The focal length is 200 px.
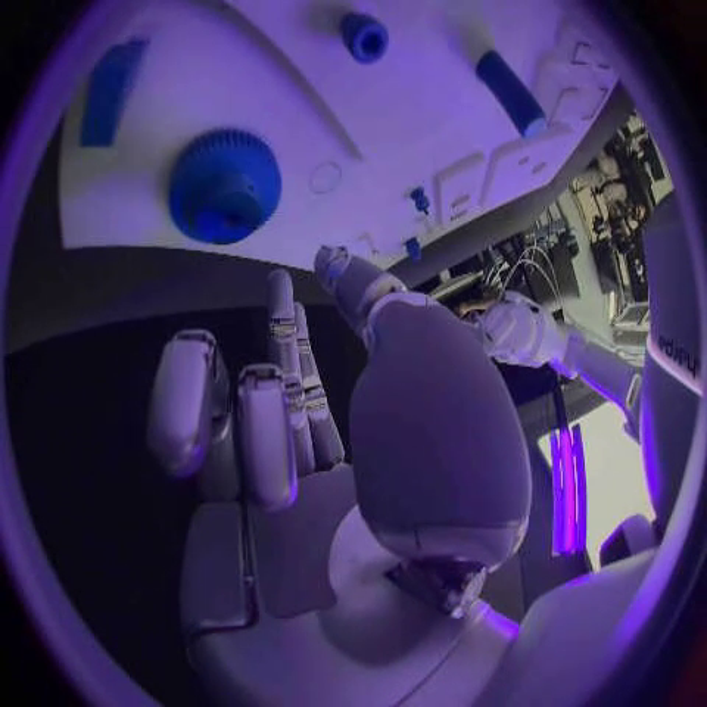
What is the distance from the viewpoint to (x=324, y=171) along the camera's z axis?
0.351ft

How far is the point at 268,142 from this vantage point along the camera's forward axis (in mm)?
73

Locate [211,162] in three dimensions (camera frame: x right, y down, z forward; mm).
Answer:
(-59, -66, 58)

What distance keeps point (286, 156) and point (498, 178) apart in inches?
9.05

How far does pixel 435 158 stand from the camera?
0.12m

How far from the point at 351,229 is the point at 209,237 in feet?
0.45

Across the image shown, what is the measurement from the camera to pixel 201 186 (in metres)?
0.06

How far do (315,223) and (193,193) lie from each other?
0.11 metres

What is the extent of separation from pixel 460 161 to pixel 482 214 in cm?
16.6

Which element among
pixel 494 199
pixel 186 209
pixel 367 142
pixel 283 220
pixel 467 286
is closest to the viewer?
pixel 186 209

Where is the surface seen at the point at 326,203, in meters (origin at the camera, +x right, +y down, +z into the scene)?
(-0.017, -0.093, 0.137)

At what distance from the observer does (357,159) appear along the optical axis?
10.7 cm

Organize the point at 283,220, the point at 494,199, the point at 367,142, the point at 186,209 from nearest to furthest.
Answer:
1. the point at 186,209
2. the point at 367,142
3. the point at 283,220
4. the point at 494,199

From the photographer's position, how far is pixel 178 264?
11.8 centimetres

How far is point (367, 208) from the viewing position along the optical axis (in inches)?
6.40

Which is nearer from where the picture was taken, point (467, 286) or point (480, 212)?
point (480, 212)

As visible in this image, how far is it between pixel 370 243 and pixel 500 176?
172 mm

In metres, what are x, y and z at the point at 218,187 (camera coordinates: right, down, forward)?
(-0.058, -0.060, 0.065)

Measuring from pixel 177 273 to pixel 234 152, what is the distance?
0.376 ft

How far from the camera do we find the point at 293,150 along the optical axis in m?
0.08

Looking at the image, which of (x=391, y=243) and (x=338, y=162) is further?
(x=391, y=243)

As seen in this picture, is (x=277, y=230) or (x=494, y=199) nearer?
(x=277, y=230)

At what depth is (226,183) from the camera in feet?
0.22
